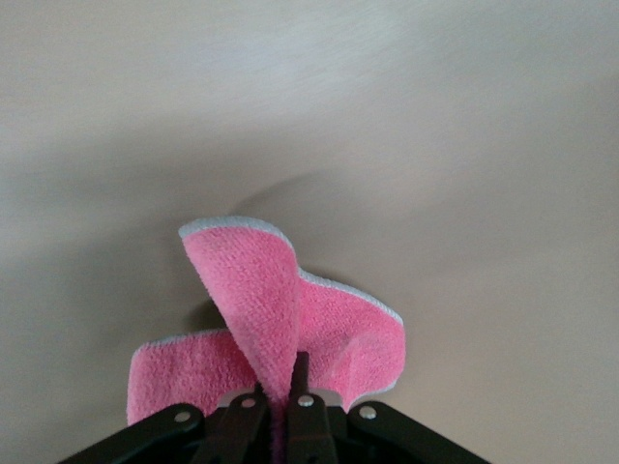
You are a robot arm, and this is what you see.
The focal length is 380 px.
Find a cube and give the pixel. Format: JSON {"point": null}
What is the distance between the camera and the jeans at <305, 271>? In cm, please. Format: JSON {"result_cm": null}
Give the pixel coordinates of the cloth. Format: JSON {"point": [280, 300]}
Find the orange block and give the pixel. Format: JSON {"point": null}
